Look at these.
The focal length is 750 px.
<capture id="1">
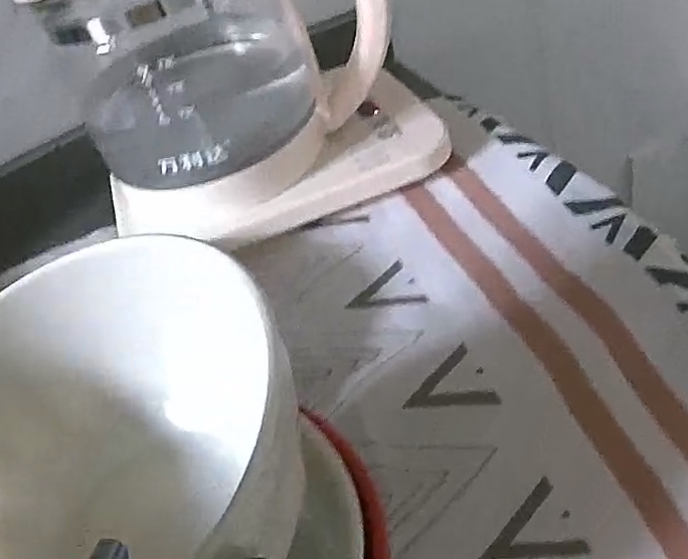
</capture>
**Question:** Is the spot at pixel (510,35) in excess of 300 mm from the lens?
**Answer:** Yes

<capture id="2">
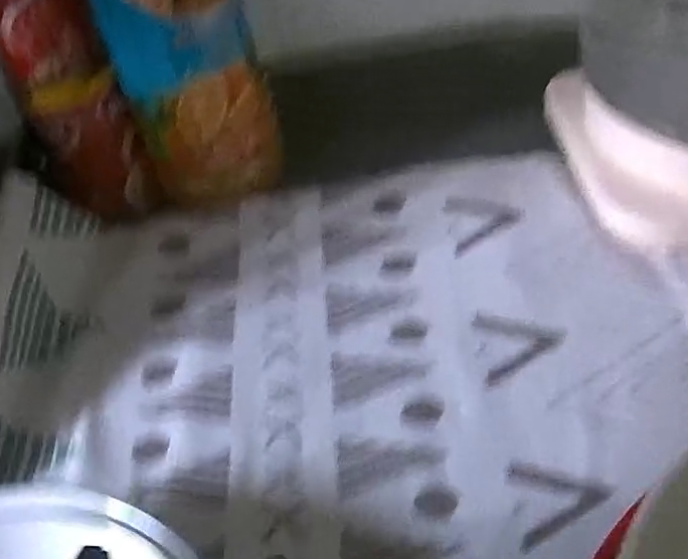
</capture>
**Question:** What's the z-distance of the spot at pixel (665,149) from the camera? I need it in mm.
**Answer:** 359 mm

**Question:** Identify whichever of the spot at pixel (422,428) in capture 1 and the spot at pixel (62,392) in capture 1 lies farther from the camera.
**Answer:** The spot at pixel (422,428) in capture 1

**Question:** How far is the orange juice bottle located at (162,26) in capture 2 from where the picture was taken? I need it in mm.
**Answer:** 371 mm

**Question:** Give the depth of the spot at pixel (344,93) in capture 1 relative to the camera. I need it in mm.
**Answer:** 487 mm

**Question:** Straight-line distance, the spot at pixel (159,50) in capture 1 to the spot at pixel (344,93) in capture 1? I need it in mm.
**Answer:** 137 mm

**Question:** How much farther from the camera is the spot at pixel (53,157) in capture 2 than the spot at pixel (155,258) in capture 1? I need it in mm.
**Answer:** 237 mm

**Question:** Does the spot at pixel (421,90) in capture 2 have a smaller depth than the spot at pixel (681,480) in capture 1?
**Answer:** No

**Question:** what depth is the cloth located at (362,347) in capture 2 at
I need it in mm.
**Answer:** 356 mm

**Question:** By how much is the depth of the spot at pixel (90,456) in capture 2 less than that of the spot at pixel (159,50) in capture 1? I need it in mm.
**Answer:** 66 mm

